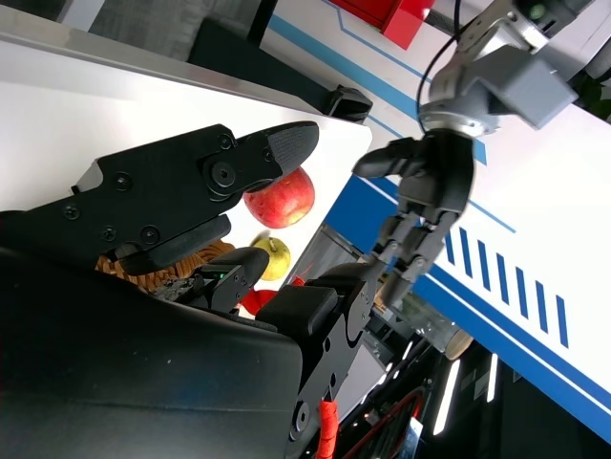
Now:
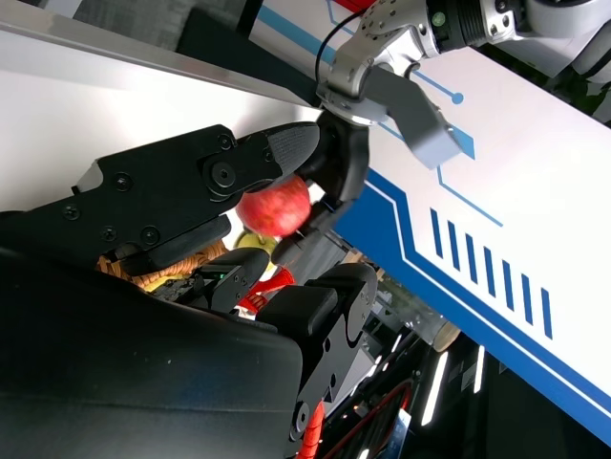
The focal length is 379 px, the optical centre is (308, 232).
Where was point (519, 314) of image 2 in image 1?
[534, 322]
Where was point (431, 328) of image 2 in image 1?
[442, 335]
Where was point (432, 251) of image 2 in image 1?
[444, 258]
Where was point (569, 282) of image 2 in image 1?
[585, 290]
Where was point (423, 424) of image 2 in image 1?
[435, 433]
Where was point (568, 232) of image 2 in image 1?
[583, 239]
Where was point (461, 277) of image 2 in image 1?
[473, 284]
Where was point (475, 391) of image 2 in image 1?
[489, 400]
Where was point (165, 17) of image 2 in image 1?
[178, 28]
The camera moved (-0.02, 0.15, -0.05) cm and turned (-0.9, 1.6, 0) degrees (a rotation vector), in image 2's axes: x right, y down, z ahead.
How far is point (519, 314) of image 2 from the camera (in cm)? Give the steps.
Same point in image 1: (534, 322)
Lens distortion: small
Without the rotation = (534, 322) rotated by (0.9, -1.6, 0) degrees = (519, 314)
Parallax in x = 519 - 519 = 0 px, too small to triangulate
Depth ~ 106.9 cm
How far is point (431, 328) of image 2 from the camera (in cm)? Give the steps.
Same point in image 1: (442, 335)
Lens distortion: small
Without the rotation = (442, 335) rotated by (0.9, -1.6, 0) degrees = (430, 328)
Parallax in x = 430 - 431 = -1 px, too small to triangulate
Depth ~ 161.2 cm
